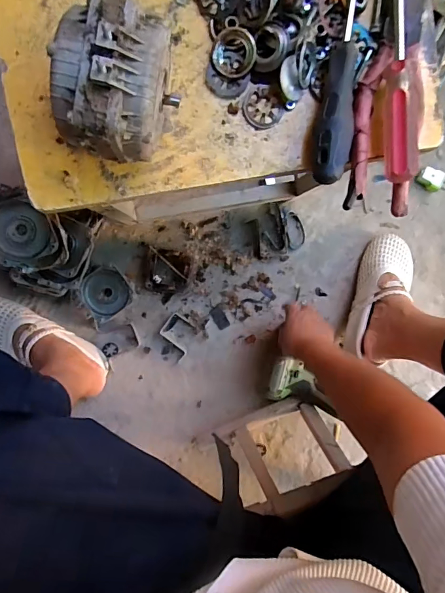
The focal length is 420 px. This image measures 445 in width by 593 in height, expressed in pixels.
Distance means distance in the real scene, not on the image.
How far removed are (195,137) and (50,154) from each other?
11.0cm

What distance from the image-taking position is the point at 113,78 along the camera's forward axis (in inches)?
9.12

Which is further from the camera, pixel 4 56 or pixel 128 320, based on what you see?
pixel 128 320

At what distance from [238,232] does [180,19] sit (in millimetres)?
462

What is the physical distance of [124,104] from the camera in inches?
9.52

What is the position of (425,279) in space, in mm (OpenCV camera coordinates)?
(394, -32, 805)

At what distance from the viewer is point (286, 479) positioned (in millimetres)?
810

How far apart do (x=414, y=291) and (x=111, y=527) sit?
0.683m

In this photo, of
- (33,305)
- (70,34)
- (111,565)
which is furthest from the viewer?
(33,305)

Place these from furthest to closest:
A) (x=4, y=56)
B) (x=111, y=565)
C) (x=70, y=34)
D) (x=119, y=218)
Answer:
(x=119, y=218)
(x=111, y=565)
(x=4, y=56)
(x=70, y=34)

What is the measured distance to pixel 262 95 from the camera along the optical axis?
1.052 ft

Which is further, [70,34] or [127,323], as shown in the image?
[127,323]

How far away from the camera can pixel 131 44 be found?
0.234m

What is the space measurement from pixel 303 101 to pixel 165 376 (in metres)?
0.567

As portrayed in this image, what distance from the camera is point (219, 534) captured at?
0.425m

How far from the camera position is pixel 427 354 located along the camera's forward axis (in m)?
0.617

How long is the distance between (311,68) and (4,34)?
0.741ft

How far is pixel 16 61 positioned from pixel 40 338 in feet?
1.541

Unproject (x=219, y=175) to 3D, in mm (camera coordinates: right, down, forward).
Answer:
(-2, -95, 325)

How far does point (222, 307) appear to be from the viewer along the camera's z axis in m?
0.772

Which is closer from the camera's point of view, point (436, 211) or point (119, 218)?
point (119, 218)

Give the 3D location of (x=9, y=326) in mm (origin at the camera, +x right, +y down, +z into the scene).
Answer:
(-354, 51, 691)

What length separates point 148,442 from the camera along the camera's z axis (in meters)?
0.763
